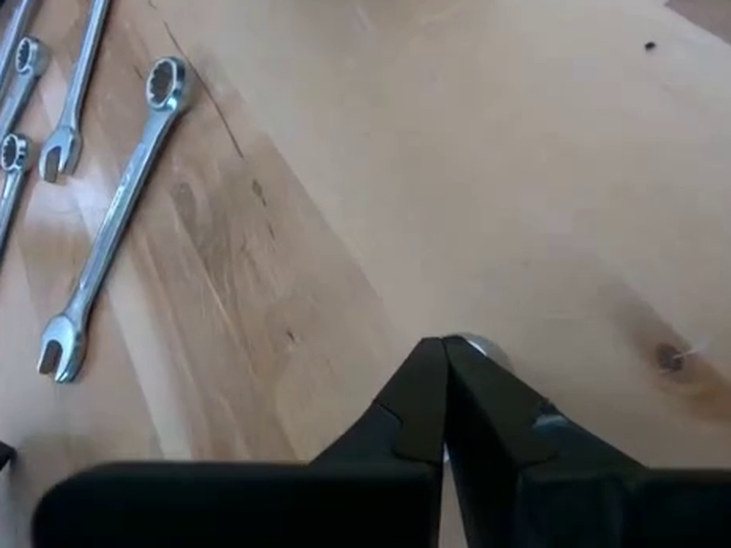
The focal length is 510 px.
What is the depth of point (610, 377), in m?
0.100
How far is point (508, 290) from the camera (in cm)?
11.6
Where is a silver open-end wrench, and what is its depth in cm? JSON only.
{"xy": [68, 326], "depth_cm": 19.5}
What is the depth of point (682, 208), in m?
0.099
